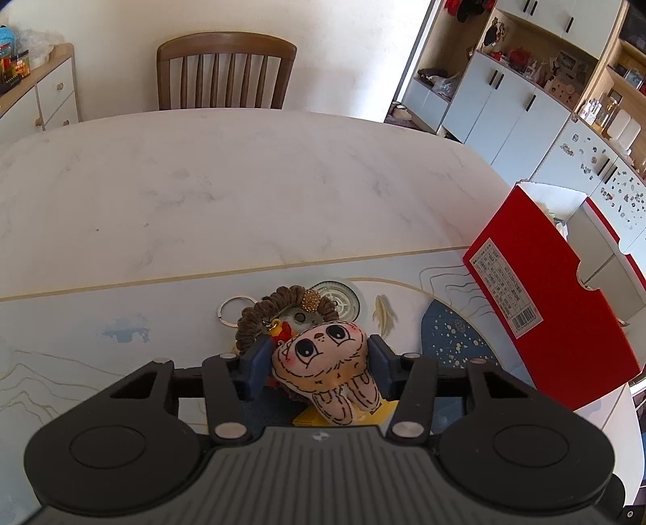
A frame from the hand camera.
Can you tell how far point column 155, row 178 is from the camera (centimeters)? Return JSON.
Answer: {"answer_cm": 26.8}
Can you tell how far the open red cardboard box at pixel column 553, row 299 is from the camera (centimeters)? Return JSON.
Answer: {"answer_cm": 20.6}
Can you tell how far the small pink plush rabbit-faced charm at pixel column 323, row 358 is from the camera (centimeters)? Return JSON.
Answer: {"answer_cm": 14.0}
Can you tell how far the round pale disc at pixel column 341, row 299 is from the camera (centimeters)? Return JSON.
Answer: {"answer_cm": 21.6}
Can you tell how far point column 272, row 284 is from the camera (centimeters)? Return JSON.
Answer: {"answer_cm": 22.9}
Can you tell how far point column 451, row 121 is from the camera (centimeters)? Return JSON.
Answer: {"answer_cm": 218.4}
